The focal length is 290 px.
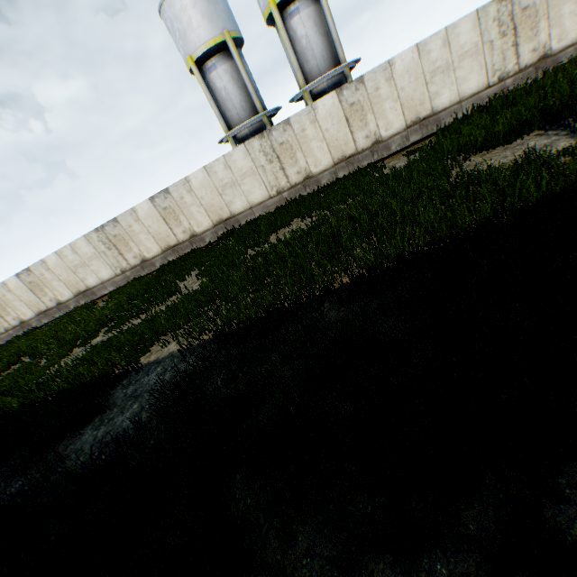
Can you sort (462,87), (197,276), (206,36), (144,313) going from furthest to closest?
(206,36)
(462,87)
(197,276)
(144,313)

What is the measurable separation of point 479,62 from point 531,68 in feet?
7.39

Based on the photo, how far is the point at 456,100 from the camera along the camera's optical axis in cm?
1316

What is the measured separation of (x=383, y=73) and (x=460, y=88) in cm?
353

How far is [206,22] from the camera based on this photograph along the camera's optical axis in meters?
16.8

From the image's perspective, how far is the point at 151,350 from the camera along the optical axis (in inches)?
296

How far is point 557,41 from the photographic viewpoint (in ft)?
39.5

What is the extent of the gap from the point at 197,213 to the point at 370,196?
10.6 meters

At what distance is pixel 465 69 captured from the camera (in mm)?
12633

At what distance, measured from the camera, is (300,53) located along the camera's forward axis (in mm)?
17703

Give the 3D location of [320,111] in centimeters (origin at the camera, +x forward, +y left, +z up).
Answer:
(1361, -151, 836)

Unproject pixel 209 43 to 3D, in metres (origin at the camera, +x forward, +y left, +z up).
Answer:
(17.16, 4.69, 14.56)

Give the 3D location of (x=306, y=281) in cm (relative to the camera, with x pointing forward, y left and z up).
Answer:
(627, -38, 15)

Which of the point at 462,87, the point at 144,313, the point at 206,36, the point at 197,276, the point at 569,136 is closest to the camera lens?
the point at 569,136

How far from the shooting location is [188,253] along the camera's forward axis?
651 inches

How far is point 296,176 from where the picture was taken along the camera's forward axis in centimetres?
1500

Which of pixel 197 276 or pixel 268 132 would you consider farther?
pixel 268 132

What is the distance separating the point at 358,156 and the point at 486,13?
702cm

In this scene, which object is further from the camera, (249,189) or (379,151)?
(249,189)

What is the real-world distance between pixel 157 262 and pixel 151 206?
11.2 ft

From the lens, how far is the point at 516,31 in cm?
1196

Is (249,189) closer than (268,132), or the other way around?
(268,132)

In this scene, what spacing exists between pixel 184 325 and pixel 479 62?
53.0 feet
